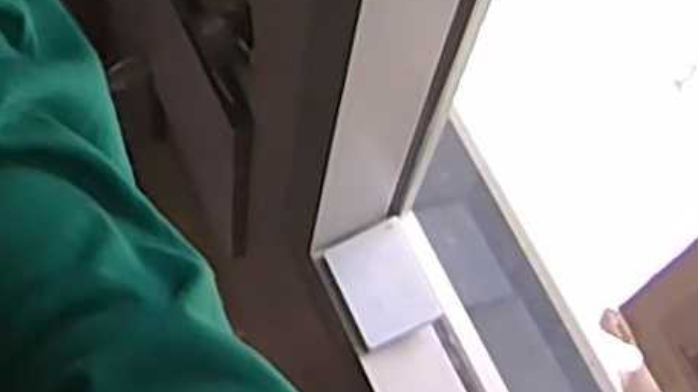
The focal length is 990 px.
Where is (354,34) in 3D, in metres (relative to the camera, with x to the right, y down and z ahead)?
(0.004, -0.120, 0.741)

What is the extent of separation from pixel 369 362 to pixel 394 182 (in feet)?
0.606

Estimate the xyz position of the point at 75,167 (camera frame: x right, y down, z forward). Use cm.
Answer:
(-7.2, -0.8, 26.0)

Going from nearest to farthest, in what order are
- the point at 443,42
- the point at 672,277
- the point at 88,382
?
the point at 88,382, the point at 672,277, the point at 443,42

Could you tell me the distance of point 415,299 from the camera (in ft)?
3.362

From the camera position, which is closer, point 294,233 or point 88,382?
point 88,382

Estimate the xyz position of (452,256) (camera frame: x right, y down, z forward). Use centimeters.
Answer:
(11.6, 6.9, 112.9)

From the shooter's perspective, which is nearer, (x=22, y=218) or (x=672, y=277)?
(x=22, y=218)

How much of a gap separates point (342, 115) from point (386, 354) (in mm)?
292

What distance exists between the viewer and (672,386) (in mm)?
661

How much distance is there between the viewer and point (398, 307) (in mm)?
1025

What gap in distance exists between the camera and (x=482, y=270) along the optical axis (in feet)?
3.628

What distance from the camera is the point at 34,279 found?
23.5 cm

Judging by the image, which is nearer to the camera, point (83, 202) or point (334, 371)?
point (83, 202)

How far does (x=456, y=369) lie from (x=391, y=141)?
0.848 feet

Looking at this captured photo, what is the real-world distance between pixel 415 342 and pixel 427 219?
170 millimetres

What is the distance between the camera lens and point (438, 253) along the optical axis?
1146 mm

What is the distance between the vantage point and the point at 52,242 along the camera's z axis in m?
0.245

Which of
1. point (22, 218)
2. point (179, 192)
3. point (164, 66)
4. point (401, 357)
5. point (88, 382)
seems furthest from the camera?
point (179, 192)

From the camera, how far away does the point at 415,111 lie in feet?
2.931

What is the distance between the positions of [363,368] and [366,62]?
1.209 ft

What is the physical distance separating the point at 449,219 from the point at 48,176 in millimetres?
889

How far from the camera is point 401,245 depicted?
1.041 metres
